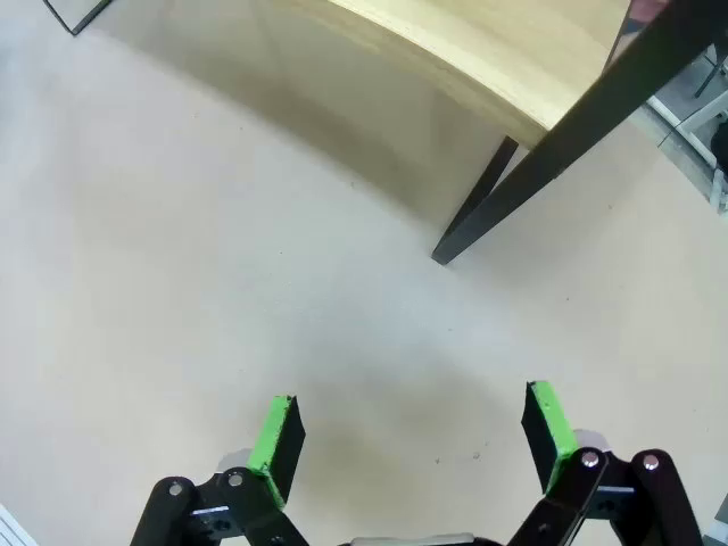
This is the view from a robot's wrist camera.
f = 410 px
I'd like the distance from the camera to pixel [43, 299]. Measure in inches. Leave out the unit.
9.5
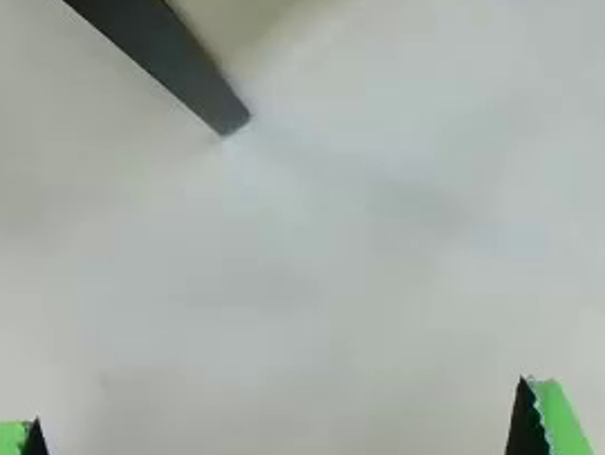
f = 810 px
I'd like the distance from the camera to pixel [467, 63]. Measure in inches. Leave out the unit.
9.2
